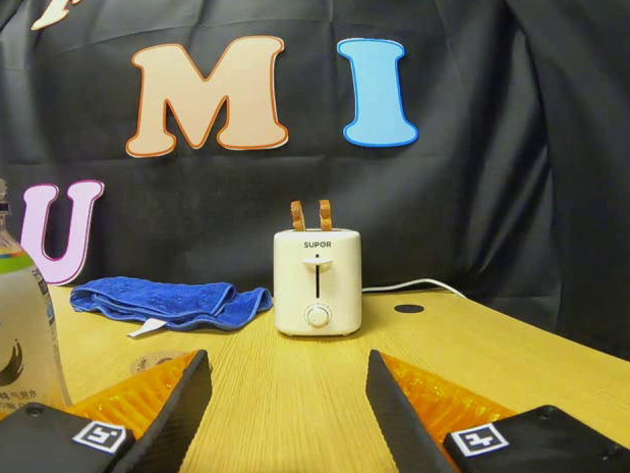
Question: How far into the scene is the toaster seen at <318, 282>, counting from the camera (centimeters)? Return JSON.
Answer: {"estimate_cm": 45.1}

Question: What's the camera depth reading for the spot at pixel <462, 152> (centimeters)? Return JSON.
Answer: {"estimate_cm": 69.6}

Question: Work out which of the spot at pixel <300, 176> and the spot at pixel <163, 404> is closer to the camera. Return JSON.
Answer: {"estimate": "spot at pixel <163, 404>"}

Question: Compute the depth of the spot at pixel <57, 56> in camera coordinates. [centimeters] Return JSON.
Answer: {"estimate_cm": 61.0}

